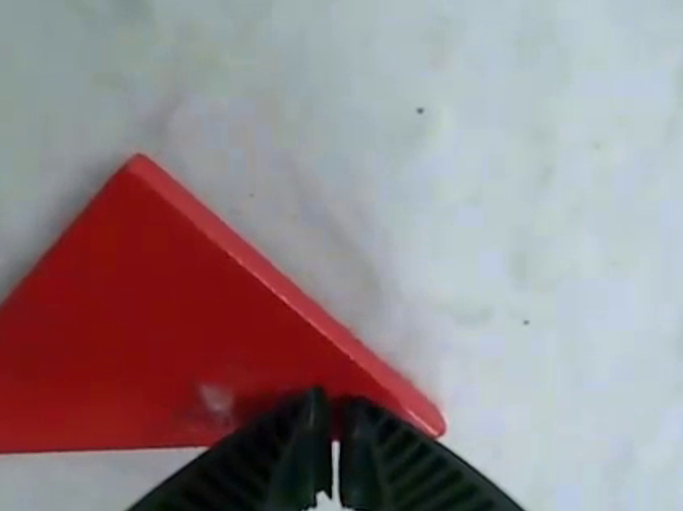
> Checking: how far is the surface at 619,316 from the red triangle at pixel 141,330?
Options: 12.2 in | 7.8 in | 5.0 in | 3.2 in
3.2 in
> Let me know the depth of the red triangle at pixel 141,330.
Options: 4.7 in | 3.1 in
4.7 in
> I'm checking: the surface at 250,474 further than 10 in from the camera?
Options: Yes | No
No
> Depth reading at the surface at 619,316?
Options: 3.5 in | 5.0 in
5.0 in
